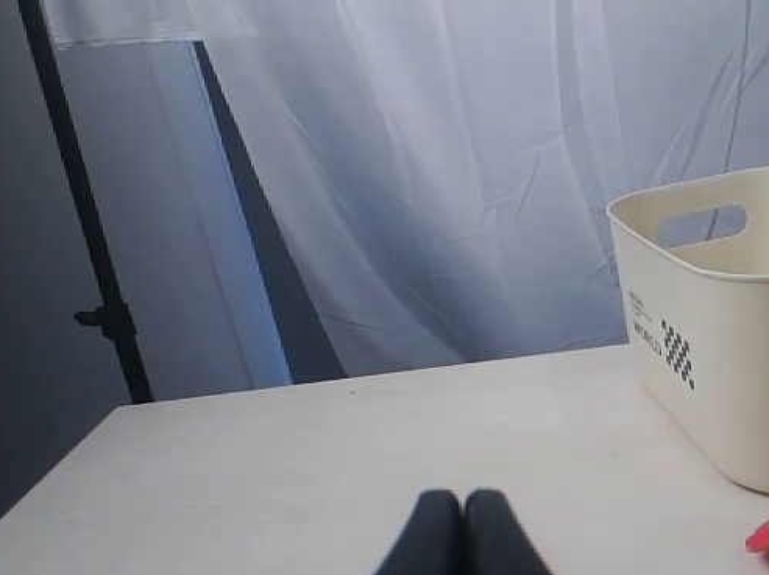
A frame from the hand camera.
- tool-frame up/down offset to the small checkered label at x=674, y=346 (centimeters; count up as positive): -10.3
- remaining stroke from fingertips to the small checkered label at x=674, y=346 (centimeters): 35.4
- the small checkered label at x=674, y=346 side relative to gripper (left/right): right
